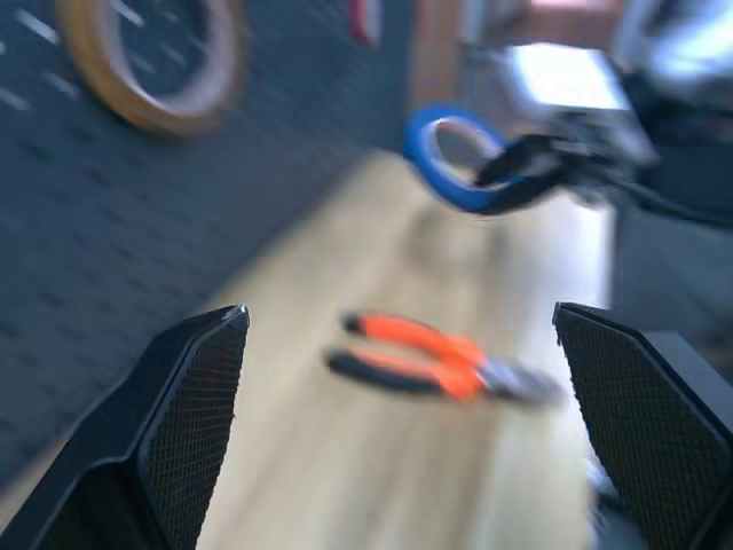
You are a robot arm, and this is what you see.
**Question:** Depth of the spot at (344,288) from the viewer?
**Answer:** 37.2 centimetres

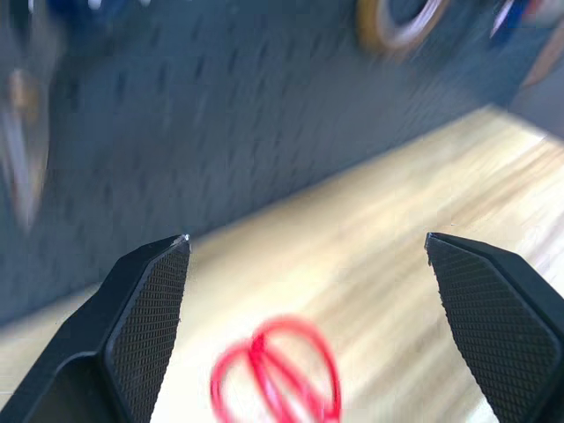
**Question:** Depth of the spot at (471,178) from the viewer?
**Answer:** 43.9 centimetres

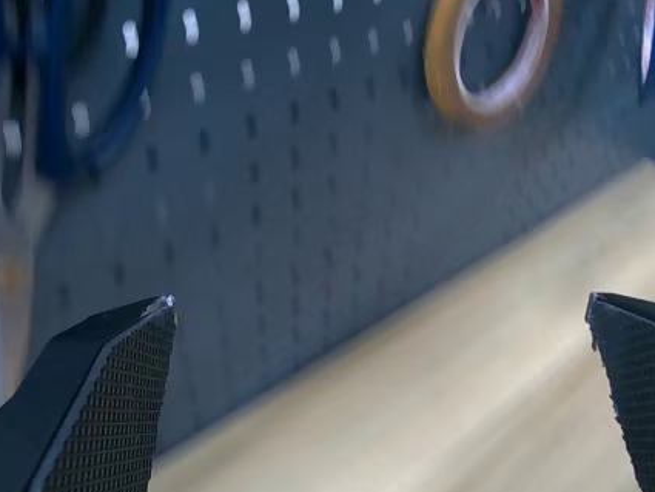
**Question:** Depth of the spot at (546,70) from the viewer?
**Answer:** 38.6 centimetres

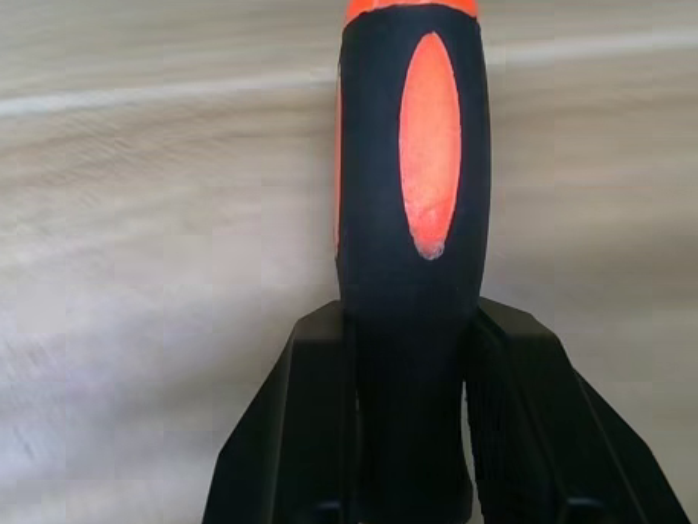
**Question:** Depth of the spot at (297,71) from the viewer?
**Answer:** 13.1 centimetres

